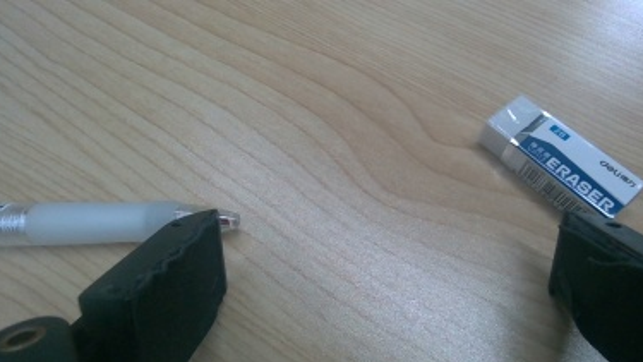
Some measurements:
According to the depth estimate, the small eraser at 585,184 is 10.3 cm from the camera.
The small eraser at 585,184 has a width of 2.0 cm.
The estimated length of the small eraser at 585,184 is 4.3 cm.
